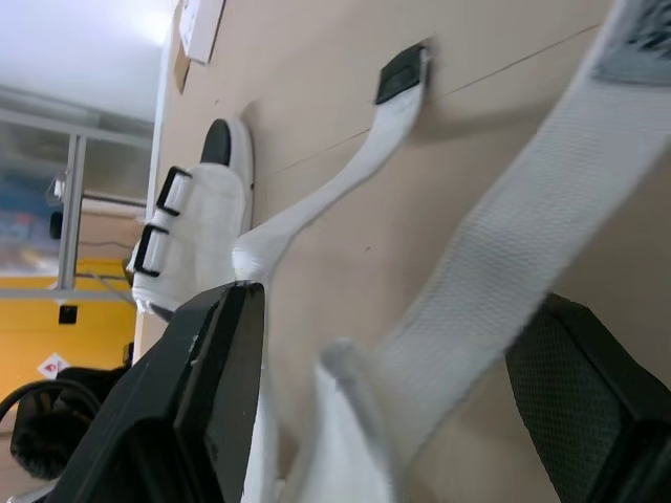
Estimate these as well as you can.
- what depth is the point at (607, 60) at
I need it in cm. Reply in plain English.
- The camera is 8.8 cm from the point at (607, 60).
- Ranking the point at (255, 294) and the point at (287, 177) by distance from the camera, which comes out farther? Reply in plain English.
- The point at (287, 177), I'd say.
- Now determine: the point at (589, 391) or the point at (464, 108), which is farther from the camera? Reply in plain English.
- That's the point at (464, 108).
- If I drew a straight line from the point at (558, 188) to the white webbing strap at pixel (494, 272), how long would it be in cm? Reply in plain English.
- Best guess: 2.2 cm.
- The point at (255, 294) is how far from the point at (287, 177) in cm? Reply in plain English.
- I'd say 17.9 cm.
